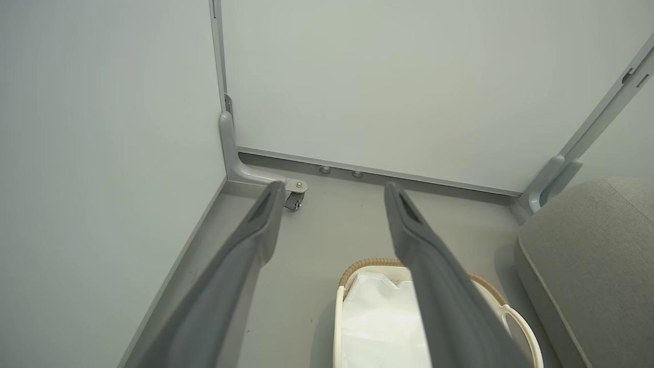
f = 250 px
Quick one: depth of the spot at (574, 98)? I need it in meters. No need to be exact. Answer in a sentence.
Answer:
From the lens, the spot at (574, 98) is about 0.61 m away.
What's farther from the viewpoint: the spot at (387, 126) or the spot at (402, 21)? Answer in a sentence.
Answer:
Between the spot at (387, 126) and the spot at (402, 21), the greater distance from the camera belongs to the spot at (387, 126).
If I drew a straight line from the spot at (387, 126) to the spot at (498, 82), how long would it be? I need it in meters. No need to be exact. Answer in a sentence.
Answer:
The direct distance between the spot at (387, 126) and the spot at (498, 82) works out to 0.28 m.
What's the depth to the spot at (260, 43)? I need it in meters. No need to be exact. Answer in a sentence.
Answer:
The photo places the spot at (260, 43) at a depth of 0.56 m.
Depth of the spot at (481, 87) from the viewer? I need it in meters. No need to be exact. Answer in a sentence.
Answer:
Measured from the camera, the spot at (481, 87) is 0.61 m away.
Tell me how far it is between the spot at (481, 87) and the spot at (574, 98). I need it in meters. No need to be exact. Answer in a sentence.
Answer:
The segment joining the spot at (481, 87) and the spot at (574, 98) has a length of 0.26 m.
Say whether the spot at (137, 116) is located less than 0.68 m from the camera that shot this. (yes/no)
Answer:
yes
